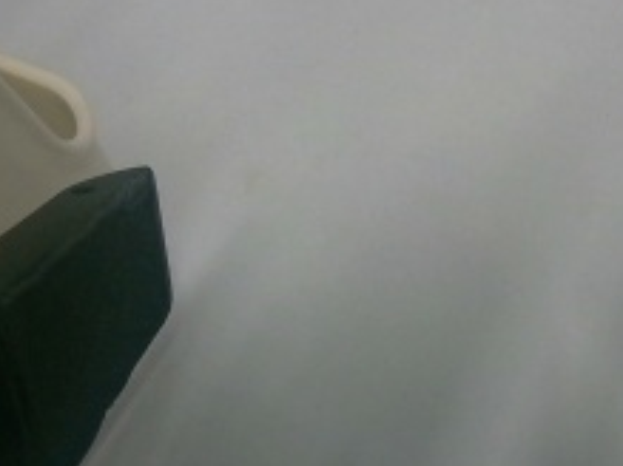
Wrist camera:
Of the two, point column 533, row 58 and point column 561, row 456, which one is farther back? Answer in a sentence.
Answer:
Point column 533, row 58, it's more distant.
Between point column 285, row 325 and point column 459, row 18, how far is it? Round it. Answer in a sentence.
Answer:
I get 4 inches.
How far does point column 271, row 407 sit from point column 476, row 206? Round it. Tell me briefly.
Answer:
~3 inches
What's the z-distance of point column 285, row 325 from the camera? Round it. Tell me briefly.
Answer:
6 inches from the camera.
